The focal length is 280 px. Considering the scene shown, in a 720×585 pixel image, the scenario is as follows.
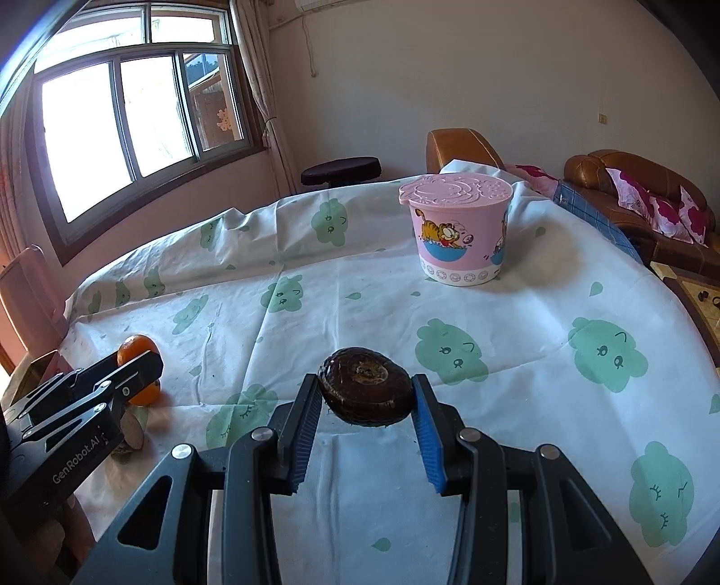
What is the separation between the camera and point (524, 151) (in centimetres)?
175.1

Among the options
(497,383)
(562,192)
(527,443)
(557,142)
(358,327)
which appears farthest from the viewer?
(557,142)

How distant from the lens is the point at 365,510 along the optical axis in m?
0.11

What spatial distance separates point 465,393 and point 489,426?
28mm

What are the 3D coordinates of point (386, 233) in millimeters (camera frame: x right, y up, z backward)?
(28, 90, -316)

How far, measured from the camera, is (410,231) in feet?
1.04

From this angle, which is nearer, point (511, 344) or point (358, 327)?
point (511, 344)

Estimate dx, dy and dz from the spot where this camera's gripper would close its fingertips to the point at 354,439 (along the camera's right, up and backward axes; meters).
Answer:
(-0.006, -0.038, -0.018)

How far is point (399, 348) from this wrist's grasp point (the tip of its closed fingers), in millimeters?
75

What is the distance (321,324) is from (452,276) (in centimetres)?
12.4

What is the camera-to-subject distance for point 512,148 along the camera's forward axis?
5.829 ft

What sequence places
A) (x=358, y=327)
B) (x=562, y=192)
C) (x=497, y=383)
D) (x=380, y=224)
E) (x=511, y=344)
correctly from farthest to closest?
(x=562, y=192) > (x=380, y=224) > (x=358, y=327) > (x=511, y=344) > (x=497, y=383)

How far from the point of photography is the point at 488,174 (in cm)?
31.9

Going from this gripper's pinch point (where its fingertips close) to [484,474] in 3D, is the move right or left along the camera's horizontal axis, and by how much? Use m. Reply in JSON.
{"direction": "right", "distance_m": 0.030}

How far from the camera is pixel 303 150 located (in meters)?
2.16

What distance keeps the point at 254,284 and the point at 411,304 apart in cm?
18.2

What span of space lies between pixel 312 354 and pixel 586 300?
0.22 meters

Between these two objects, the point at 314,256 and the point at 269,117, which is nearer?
the point at 314,256

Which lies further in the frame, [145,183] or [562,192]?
[145,183]

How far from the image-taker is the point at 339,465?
135 millimetres

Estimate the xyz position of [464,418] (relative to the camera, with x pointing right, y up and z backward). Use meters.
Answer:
(0.059, -0.064, -0.146)

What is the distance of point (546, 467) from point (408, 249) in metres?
0.27

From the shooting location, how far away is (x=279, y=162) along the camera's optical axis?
1992 millimetres

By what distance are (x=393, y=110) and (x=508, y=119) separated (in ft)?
3.16

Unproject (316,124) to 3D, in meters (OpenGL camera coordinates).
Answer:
(-0.408, 1.628, -2.005)

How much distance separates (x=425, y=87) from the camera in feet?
5.40

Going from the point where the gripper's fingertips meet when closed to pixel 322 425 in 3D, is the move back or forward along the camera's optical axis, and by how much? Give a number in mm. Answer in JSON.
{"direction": "forward", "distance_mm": 27}
